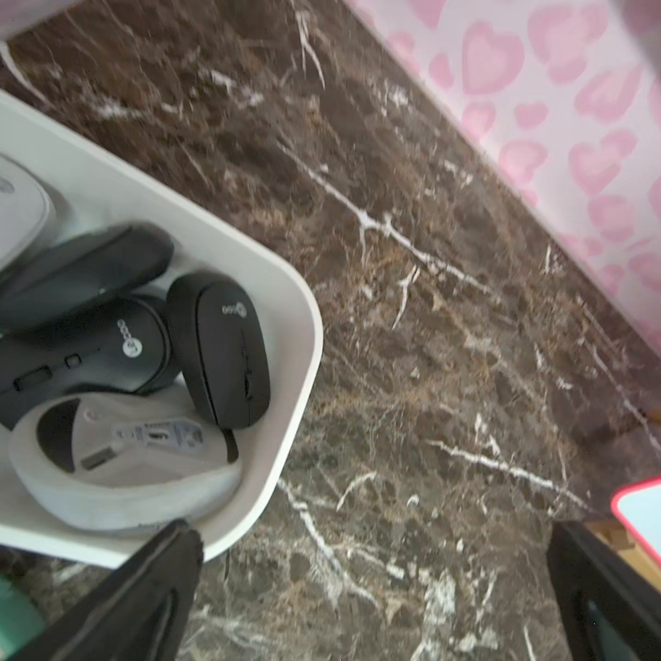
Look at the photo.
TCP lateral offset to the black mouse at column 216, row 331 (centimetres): left: 10
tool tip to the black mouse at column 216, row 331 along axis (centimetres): 14
